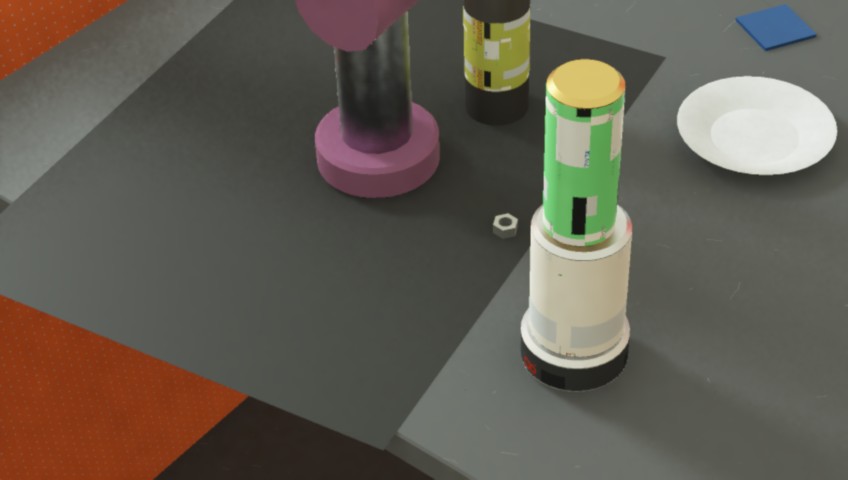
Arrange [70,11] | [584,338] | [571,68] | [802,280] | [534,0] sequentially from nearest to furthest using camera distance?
[571,68], [584,338], [802,280], [534,0], [70,11]

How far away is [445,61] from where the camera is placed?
1572 mm

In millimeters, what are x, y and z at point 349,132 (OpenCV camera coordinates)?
(-66, -95, 1410)

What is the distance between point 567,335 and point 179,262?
361 millimetres

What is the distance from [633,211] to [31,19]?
0.773 meters

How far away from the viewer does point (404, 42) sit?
4.452 feet

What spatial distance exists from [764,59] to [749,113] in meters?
0.094

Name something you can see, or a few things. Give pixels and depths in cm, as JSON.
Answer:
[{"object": "nut", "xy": [505, 222], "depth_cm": 139.0}, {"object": "plate", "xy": [757, 125], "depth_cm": 147.8}]

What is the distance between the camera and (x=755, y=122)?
58.32 inches

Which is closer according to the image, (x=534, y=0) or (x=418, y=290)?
(x=418, y=290)

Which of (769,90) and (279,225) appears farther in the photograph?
(769,90)

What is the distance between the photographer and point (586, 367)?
4.018 ft

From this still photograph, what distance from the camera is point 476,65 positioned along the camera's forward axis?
145.7 cm

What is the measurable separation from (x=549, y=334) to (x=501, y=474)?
0.112 meters

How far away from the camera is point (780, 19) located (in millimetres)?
1601

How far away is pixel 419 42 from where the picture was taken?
1.597m

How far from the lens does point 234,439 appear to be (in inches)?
95.56

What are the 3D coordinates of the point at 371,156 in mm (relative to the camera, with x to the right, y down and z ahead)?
(-46, -74, 1413)
